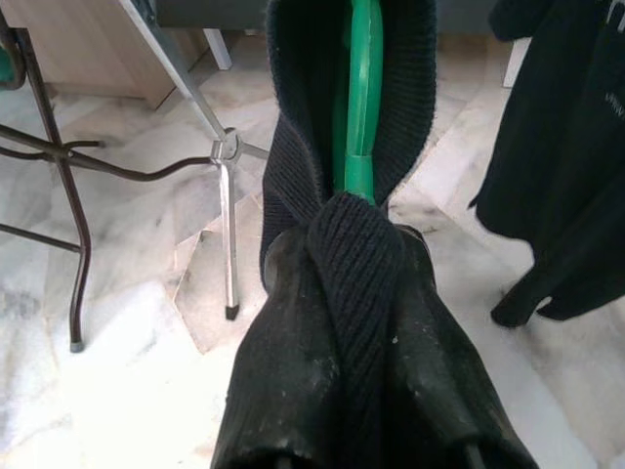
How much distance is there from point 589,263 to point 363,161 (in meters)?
0.521

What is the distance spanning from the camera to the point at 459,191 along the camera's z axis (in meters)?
0.974

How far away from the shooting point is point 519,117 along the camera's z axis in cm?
55.2

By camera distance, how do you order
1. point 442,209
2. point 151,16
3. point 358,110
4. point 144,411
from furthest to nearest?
point 442,209 > point 144,411 > point 151,16 > point 358,110

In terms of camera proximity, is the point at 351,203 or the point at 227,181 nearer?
the point at 351,203

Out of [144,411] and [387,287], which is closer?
[387,287]

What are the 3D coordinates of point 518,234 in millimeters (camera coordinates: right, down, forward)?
(351, -2, 663)

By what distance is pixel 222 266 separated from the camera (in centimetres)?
96.3

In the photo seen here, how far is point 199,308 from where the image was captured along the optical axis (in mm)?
903

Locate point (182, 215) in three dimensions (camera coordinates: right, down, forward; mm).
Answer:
(-358, -54, 1085)

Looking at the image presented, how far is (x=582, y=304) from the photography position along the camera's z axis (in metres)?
0.532

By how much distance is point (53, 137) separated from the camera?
0.781m

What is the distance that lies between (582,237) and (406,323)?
20.81 inches

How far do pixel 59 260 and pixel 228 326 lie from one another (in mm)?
553

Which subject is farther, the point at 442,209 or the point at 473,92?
the point at 473,92

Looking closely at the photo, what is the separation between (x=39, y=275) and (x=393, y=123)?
121.3 cm

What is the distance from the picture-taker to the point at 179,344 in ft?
2.819

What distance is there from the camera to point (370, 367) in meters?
0.058

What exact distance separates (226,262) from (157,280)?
23.3 cm

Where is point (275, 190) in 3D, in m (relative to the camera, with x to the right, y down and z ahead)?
(-0.009, -0.012, 0.103)

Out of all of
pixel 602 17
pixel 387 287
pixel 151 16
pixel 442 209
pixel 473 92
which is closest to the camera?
pixel 387 287

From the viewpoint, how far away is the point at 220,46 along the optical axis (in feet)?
4.593

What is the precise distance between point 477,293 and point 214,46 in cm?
120.9
